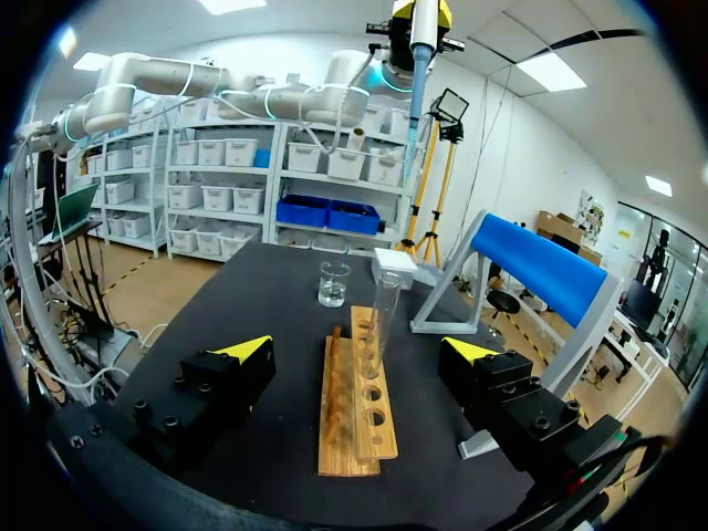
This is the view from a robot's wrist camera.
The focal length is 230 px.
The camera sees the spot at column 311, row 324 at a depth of 43 centimetres.
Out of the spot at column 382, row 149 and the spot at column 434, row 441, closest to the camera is the spot at column 434, row 441.
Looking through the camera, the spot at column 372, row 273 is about 69 centimetres away.
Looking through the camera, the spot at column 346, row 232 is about 190 centimetres away.
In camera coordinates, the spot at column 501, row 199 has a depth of 247 centimetres.
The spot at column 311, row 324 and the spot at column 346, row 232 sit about 151 centimetres from each other.
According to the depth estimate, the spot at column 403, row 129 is 167 centimetres from the camera.
